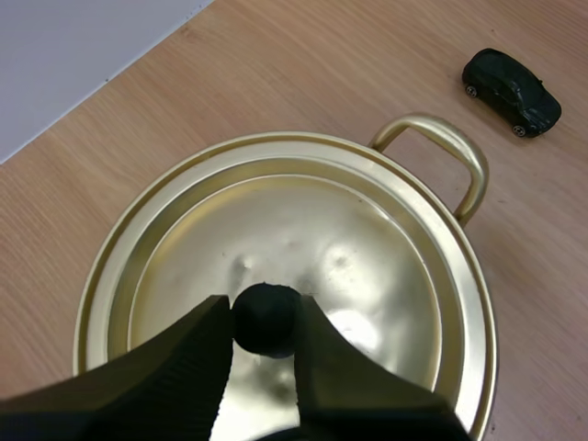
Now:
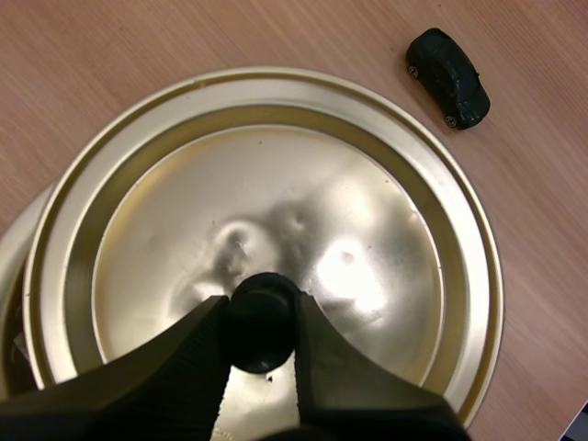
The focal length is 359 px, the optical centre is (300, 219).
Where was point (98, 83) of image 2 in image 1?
[200, 138]
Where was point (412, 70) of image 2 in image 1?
[471, 90]
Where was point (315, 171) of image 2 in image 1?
[371, 171]
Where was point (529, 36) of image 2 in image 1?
out of view
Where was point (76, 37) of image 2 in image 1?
[185, 107]
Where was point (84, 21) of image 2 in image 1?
[191, 95]
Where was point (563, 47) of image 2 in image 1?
out of view
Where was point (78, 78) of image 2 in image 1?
[186, 137]
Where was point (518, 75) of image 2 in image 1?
out of view
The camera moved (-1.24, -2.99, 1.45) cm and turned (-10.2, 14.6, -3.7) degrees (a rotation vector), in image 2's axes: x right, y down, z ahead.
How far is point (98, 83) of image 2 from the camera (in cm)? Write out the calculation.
Same point in image 1: (200, 138)
Lens distortion: small
Corrected for the turn = (200, 138) rotated by (10.2, -14.6, 3.7) degrees = (89, 42)
Disparity in y = 42 - 83 = -41 px
Pixels from centre = 42 - 219 = -177 px
Depth = (focal length * move down - pixels from centre * move ahead) / disparity = (359 * (-2.99) - (-177) * 1.45) / (-41) = (-1073.41 - (-256.65)) / (-41) = -816.76 / (-41) = 19.9 cm
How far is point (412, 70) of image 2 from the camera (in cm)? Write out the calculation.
Same point in image 1: (471, 90)
Lens distortion: small
Corrected for the turn = (471, 90) rotated by (10.2, -14.6, 3.7) degrees = (387, 36)
Disparity in y = 36 - 70 = -34 px
Pixels from centre = 36 - 219 = -183 px
Depth = (focal length * move down - pixels from centre * move ahead) / disparity = (359 * (-2.99) - (-183) * 1.45) / (-34) = (-1073.41 - (-265.35)) / (-34) = -808.06 / (-34) = 23.8 cm
